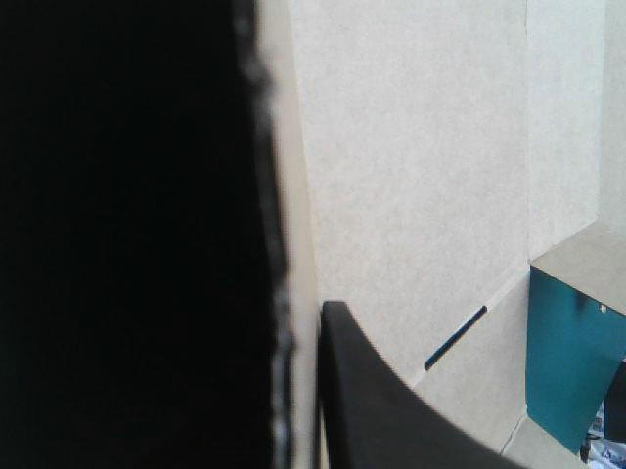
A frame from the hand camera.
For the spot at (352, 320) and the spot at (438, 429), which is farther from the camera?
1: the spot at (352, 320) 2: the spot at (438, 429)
1
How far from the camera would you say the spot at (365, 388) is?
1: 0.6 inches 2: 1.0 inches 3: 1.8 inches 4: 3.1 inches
4
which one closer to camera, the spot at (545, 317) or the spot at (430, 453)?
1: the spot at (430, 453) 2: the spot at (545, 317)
1
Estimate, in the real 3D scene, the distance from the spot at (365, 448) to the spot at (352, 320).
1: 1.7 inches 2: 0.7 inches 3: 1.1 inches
1
